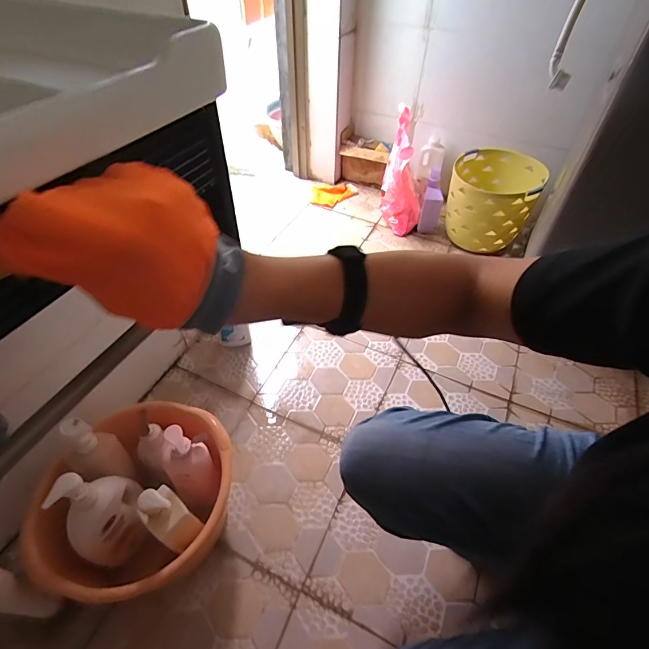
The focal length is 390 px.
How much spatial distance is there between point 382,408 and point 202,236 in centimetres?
84.7

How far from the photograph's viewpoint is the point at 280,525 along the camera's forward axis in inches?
32.61

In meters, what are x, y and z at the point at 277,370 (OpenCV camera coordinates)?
(-0.134, 0.130, 1.104)

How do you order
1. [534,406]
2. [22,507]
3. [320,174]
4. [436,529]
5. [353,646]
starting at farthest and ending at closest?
1. [320,174]
2. [534,406]
3. [22,507]
4. [353,646]
5. [436,529]

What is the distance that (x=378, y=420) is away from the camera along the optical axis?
59.0 centimetres

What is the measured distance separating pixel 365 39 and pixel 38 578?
1.739 m

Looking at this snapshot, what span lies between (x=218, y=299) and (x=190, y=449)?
0.502m

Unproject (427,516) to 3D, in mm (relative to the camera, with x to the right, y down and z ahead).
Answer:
(137, 256, 520)

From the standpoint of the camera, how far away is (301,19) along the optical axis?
4.473 ft

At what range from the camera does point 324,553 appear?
796 millimetres

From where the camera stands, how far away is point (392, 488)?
1.732ft

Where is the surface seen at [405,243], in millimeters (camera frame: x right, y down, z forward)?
(311, -311, 1497)

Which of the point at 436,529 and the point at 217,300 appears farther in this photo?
the point at 436,529

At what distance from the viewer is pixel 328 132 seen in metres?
1.618

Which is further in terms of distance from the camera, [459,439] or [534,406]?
[534,406]

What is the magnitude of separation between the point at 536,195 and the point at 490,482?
1.052 meters

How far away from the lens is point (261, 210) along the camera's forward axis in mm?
1970

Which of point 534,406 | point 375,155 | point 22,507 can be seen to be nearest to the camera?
point 22,507

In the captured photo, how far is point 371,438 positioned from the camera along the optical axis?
0.548 meters

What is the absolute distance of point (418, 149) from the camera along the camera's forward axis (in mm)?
1560

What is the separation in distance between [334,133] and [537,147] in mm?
769

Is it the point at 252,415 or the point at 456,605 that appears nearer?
the point at 456,605

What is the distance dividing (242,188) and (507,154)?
1.230 m
